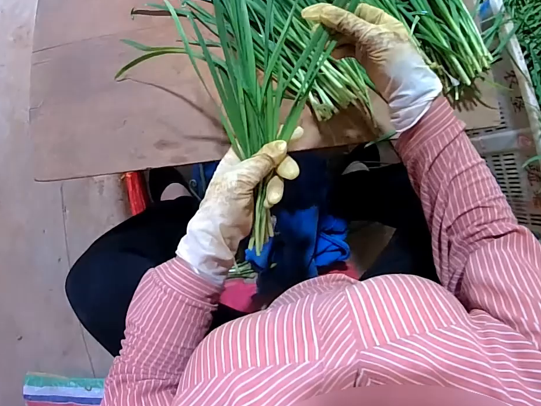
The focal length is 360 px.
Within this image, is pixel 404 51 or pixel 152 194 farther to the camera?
pixel 152 194

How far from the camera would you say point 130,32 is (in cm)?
44.9

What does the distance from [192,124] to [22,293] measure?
80.0 centimetres

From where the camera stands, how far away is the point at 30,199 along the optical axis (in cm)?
80.8

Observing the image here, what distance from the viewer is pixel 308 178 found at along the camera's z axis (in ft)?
2.392

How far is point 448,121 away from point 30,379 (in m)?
1.188

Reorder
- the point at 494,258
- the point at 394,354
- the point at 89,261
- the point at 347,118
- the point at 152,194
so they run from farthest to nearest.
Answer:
the point at 152,194
the point at 347,118
the point at 89,261
the point at 494,258
the point at 394,354

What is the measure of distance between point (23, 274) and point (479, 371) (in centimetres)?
105.0

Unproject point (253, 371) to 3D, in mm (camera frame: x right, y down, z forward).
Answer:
(-15, 126, 246)

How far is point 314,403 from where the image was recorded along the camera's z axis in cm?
21.0

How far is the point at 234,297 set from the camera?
0.741 m

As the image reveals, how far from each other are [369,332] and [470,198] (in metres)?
0.174

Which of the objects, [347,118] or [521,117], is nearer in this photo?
[347,118]

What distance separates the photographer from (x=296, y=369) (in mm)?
240

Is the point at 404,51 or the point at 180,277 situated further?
the point at 180,277

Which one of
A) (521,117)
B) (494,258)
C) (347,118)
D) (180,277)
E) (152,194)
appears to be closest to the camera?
(494,258)

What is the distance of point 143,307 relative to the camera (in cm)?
36.2

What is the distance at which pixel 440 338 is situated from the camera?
22.3 cm

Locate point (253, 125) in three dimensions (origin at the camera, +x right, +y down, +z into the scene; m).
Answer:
(-0.018, -0.080, 0.368)

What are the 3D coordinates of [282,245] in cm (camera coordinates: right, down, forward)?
(2.3, 8.0, 67.5)

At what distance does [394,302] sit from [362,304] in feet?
0.087

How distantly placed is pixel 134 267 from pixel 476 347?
0.357m

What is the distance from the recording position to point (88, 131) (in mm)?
453
